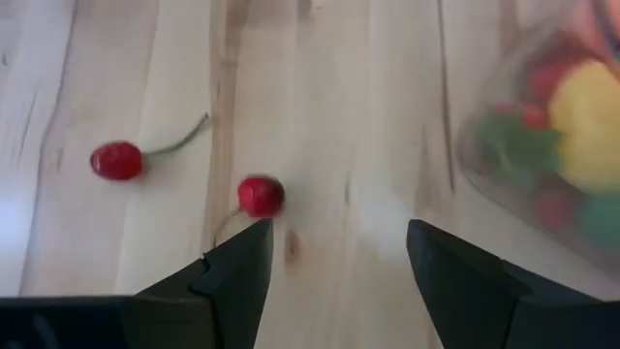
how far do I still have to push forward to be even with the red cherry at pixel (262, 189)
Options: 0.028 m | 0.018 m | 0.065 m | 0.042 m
0.042 m
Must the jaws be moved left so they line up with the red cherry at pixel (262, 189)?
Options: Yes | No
Yes
